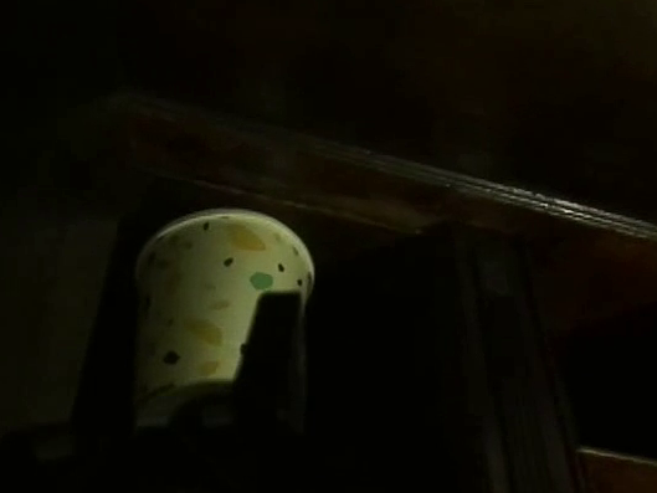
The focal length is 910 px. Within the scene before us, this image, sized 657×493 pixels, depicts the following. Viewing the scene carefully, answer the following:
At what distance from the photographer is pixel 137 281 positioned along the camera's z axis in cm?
42.7

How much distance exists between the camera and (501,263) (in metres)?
0.425

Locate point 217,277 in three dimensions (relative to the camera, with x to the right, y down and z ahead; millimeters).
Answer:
(-48, 13, 402)

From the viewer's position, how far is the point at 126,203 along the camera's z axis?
1.345ft

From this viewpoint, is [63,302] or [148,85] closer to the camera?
[63,302]

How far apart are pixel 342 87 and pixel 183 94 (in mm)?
69

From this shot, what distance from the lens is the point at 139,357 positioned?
0.396 meters

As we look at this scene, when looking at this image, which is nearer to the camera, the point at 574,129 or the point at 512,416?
the point at 512,416

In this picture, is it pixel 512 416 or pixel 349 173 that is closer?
pixel 512 416

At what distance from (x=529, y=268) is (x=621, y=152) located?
0.070 meters

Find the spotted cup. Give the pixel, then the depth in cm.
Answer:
[216, 293], 39.7 cm

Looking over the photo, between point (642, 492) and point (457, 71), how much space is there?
0.627ft

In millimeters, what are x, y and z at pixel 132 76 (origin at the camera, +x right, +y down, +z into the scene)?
(-82, -72, 388)

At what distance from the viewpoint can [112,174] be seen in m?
0.383

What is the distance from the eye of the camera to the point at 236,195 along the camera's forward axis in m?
0.421

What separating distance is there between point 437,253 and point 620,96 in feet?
0.360

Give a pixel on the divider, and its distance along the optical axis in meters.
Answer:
(518, 383), 0.371 meters

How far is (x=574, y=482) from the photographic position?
0.342 m

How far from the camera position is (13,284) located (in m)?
0.258
